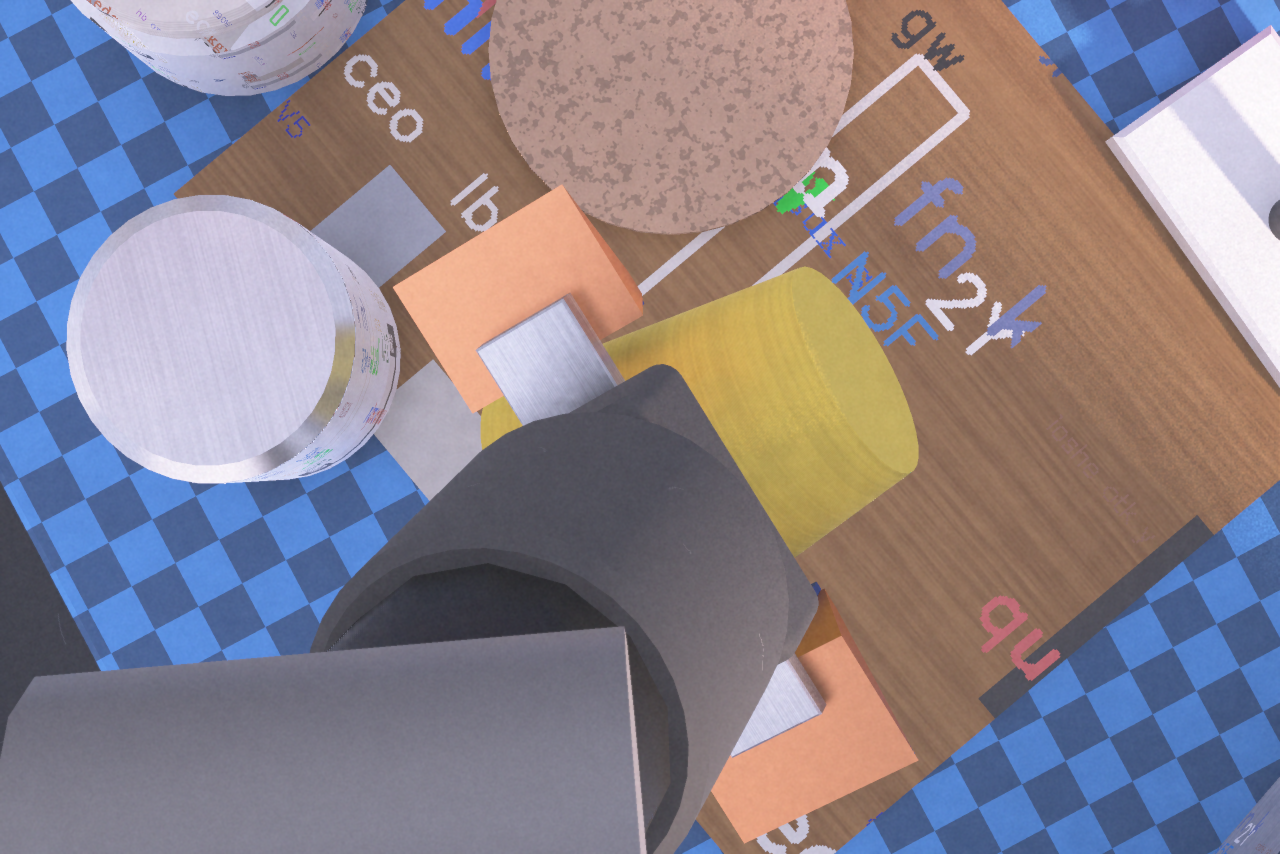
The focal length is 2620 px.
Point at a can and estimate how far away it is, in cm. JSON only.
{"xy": [230, 344], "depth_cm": 59.5}
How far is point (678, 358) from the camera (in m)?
0.573
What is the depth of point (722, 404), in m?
0.564
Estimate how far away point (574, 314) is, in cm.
53.2
